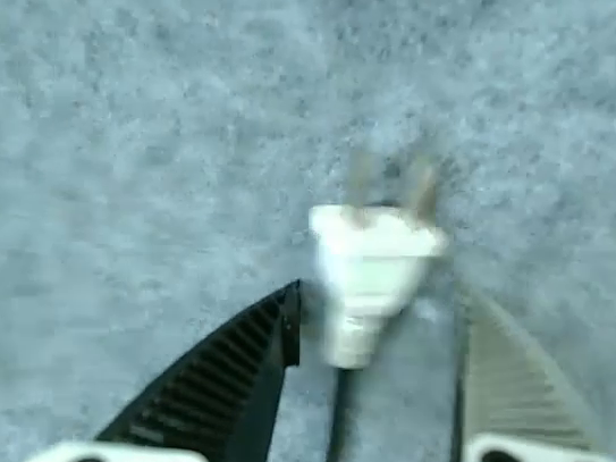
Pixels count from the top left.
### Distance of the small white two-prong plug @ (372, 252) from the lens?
4.2 inches

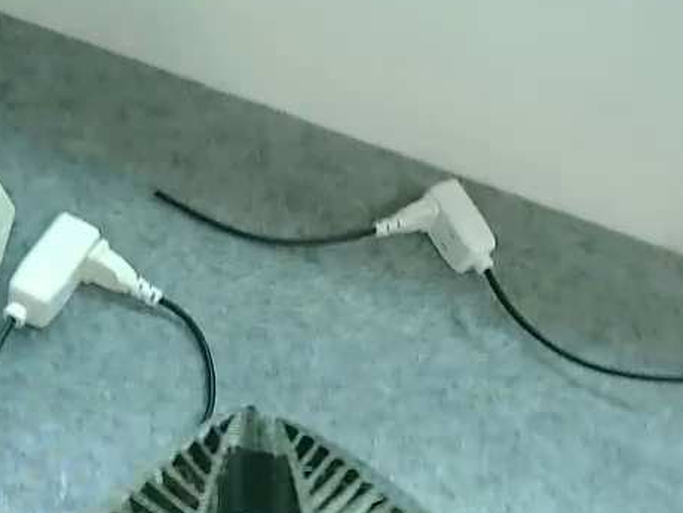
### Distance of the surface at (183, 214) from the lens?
14.2 inches

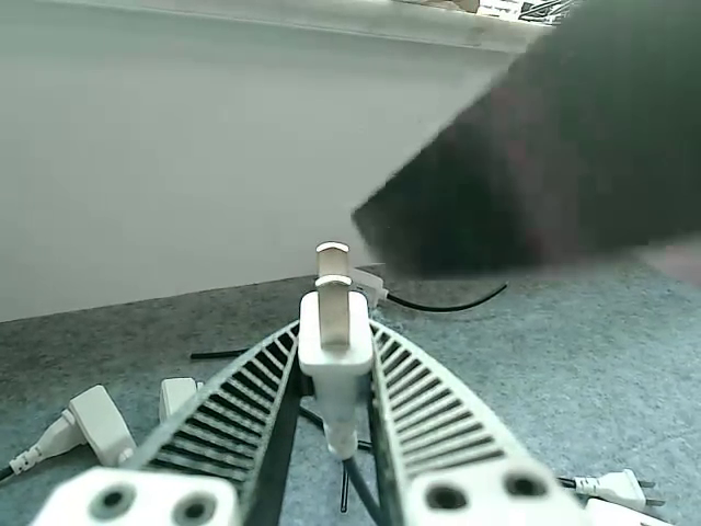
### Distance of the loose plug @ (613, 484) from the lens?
12.0 inches

